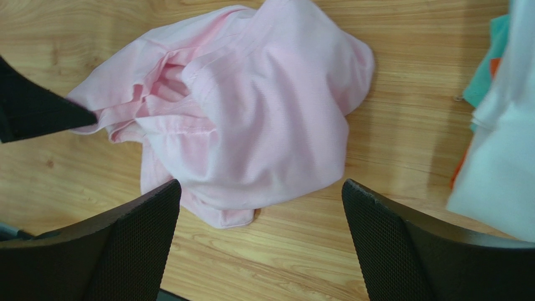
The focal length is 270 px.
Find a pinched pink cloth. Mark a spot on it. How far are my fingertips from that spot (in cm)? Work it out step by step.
Where the fingertips would meet: pixel (262, 180), depth ≈ 14.9 cm
Pinched pink cloth: pixel (233, 88), depth ≈ 20.9 cm
Forward = object depth − fingertip depth = 20.9 − 14.9 = 6.0 cm
Right of the fingertips ≈ -2.3 cm
Down from the fingertips ≈ -6.5 cm
Distance = √(forward² + right² + down²) = √(6.0² + (-2.3)² + (-6.5)²) = 9.1 cm
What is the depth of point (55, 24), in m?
0.42
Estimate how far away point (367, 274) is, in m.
0.11
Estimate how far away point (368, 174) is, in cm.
25.2
